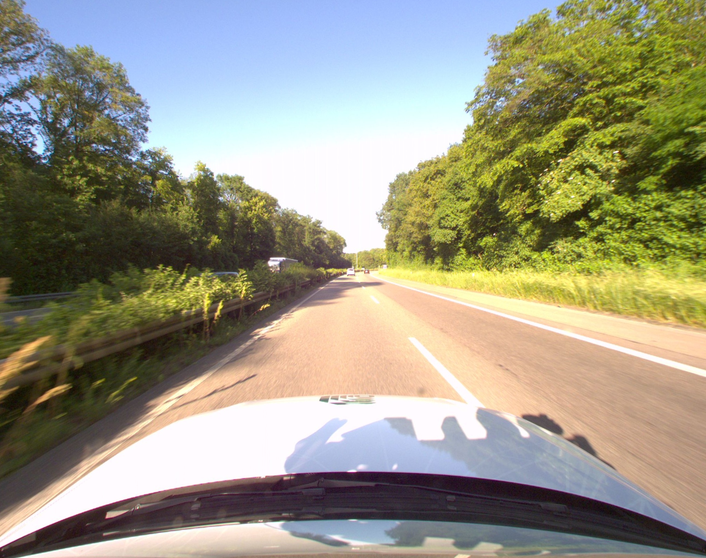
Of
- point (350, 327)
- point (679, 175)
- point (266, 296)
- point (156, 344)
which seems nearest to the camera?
point (156, 344)

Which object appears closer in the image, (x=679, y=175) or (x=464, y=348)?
(x=464, y=348)

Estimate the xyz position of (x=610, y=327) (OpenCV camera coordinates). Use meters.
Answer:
(6.31, 1.16, 8.57)

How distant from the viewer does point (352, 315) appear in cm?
1116

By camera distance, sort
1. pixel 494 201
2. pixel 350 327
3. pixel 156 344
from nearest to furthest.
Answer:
1. pixel 156 344
2. pixel 350 327
3. pixel 494 201

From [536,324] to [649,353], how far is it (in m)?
3.07

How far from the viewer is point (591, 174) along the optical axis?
54.9 ft

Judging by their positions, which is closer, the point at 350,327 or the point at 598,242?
the point at 350,327

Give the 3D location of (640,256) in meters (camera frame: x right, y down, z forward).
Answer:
(11.88, -0.94, 14.33)

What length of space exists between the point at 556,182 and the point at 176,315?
17.9 metres

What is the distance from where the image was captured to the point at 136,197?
4788cm

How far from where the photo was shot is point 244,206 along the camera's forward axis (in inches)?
2751

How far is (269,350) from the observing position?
255 inches

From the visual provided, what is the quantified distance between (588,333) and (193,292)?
28.8 feet

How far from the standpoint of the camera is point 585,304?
11897 mm

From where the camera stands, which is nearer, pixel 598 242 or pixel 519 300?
pixel 519 300

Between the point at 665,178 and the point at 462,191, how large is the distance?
16795 millimetres

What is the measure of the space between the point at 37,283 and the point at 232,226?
4848 centimetres

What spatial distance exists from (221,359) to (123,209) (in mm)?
35062

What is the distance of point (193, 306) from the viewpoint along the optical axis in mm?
7061

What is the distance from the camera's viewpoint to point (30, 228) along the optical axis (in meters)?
22.5

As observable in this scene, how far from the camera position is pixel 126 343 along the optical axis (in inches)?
184

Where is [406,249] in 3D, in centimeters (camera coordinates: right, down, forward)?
(1062, -602, 6879)
